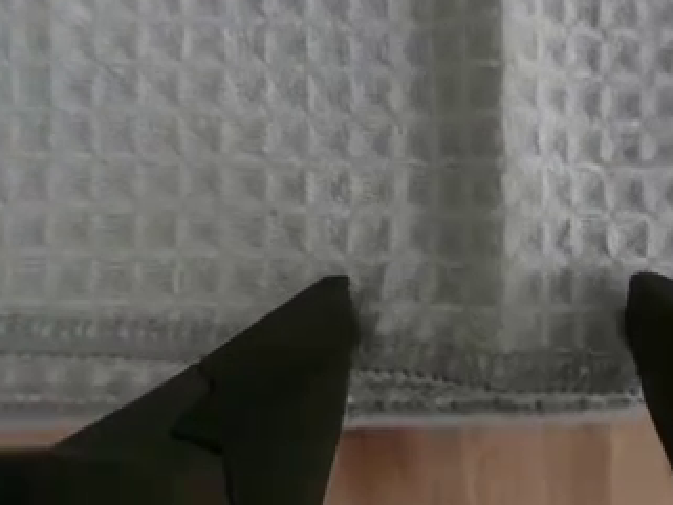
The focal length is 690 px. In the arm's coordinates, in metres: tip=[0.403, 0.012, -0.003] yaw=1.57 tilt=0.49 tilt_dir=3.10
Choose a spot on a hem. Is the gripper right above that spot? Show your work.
Hem: at (445, 369)
Going straight down, the gripper lands at: (502, 302)
Gap right in the image: about -0.009 m
Gap up in the image: about -0.010 m
Image right, in the arm's axes = (cos(yaw), sin(yaw)) = (cos(1.57), sin(1.57)) = (0.001, 1.000)
Image up, in the arm's axes = (-sin(yaw), cos(yaw)) = (-1.000, 0.001)
Move = gap right * image right + gap up * image up = -0.009 * (0.001, 1.000) + (-0.010) * (-1.000, 0.001) = (0.010, -0.009) m
Goal = tip + move = (0.403, 0.012) + (0.010, -0.009) = (0.413, 0.003) m
Length of the move = sqrt(0.010^2 + (-0.009)^2) = 0.013 m
Lined up (within 0.02 m)? 0.013 < 0.02, so yes
